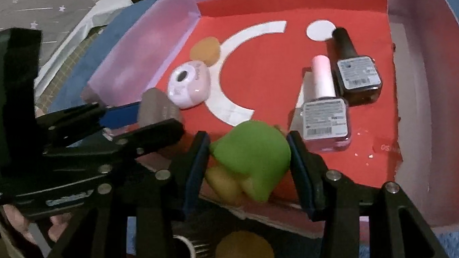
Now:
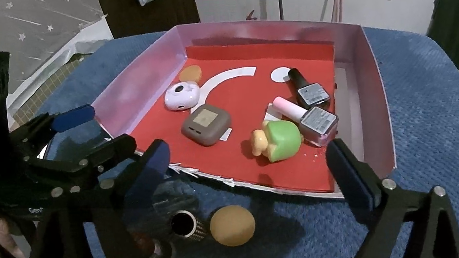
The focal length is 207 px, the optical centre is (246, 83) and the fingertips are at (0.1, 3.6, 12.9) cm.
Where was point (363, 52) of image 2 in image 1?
[429, 2]
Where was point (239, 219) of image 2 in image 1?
[252, 250]
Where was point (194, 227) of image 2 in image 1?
out of view
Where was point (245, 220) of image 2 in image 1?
[260, 251]
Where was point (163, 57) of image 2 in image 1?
[172, 17]
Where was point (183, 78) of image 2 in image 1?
[197, 42]
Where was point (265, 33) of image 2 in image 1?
out of view
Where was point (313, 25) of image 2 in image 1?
out of view
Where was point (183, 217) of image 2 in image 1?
[179, 244]
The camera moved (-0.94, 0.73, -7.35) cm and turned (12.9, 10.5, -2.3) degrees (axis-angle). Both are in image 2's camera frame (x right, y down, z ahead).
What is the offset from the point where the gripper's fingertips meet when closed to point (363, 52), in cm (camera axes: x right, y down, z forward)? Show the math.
Match in image 1: (429, 2)
Lens distortion: too large to triangulate
Estimated depth ≈ 23.3 cm
Right of the camera ≈ 14.9 cm
Down from the camera ≈ -4.1 cm
Offset = (right, down, depth) - fingertips = (14.9, -4.1, 23.3) - (0.1, 3.6, 12.9) = (14.8, -7.7, 10.4) cm
Between the fingers? no
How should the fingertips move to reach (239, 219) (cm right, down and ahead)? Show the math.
Match in image 1: (252, 250)
Lens distortion: too large to triangulate
Estimated depth ≈ 14.2 cm
Right of the camera ≈ -0.6 cm
Down from the camera ≈ 11.0 cm
Offset = (right, down, depth) - fingertips = (-0.6, 11.0, 14.2) - (0.1, 3.6, 12.9) = (-0.7, 7.4, 1.3) cm
Between the fingers? no
